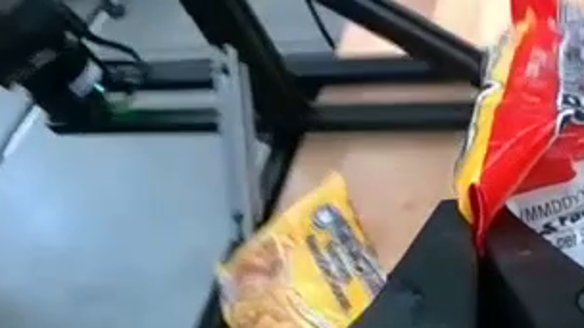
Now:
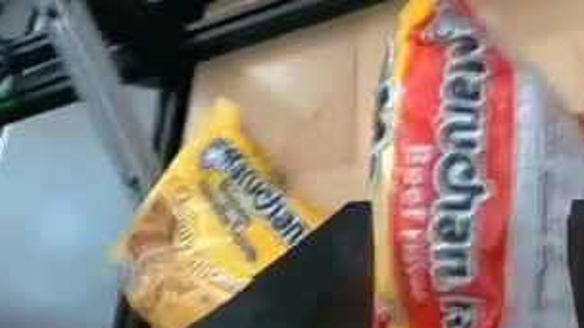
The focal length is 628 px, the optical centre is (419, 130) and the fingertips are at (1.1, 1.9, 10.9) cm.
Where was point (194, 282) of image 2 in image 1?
[291, 316]
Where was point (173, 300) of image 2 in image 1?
[271, 325]
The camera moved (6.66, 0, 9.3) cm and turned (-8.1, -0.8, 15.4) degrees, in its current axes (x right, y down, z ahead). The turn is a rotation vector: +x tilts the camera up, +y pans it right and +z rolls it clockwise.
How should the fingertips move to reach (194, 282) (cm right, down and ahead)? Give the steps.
Match in image 1: (291, 316)
Lens distortion: small
Corrected for the turn = (291, 316) rotated by (8.1, 0.8, -15.4) degrees = (345, 248)
Shift in x = 345 - 194 = 151 px
Pixels from centre = 345 - 419 = -74 px
Depth = (focal length * move right - pixels from centre * move ahead) / shift = (628 * 6.66 - (-74) * 9.3) / 151 = (4182.48 - (-688.2)) / 151 = 4870.68 / 151 = 32.3 cm
Right of the camera = (x - centre x) * depth / focal length = (194 - 419) * 32.3 / 628 = -11.6 cm
Down from the camera = (y - centre y) * depth / focal length = (282 - 130) * 32.3 / 628 = 7.8 cm
From the fingertips = (right, down, depth) - fingertips = (-11.6, 7.8, 32.3) - (1.1, 1.9, 10.9) = (-12.7, 5.9, 21.4) cm
Would closing now pinch that exact spot? no
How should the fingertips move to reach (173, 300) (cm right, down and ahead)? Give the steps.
Match in image 1: (271, 325)
Lens distortion: small
Corrected for the turn = (271, 325) rotated by (8.1, 0.8, -15.4) degrees = (329, 261)
Shift in x = 329 - 173 = 156 px
Pixels from centre = 329 - 419 = -90 px
Depth = (focal length * move right - pixels from centre * move ahead) / shift = (628 * 6.66 - (-90) * 9.3) / 156 = (4182.48 - (-837)) / 156 = 5019.48 / 156 = 32.2 cm
Right of the camera = (x - centre x) * depth / focal length = (173 - 419) * 32.2 / 628 = -12.6 cm
Down from the camera = (y - centre y) * depth / focal length = (300 - 130) * 32.2 / 628 = 8.7 cm
From the fingertips = (right, down, depth) - fingertips = (-12.6, 8.7, 32.2) - (1.1, 1.9, 10.9) = (-13.7, 6.8, 21.3) cm
Would closing now pinch that exact spot? no
